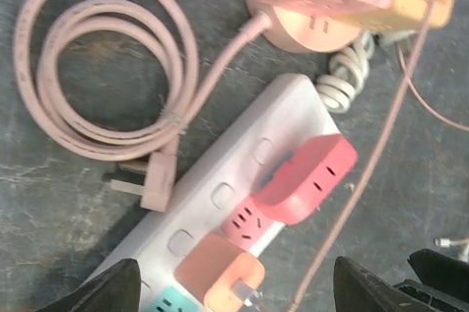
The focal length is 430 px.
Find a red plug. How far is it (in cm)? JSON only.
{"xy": [315, 168], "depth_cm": 25.0}
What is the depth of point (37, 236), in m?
0.257
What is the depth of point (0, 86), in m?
0.225
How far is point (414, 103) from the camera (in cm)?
40.9
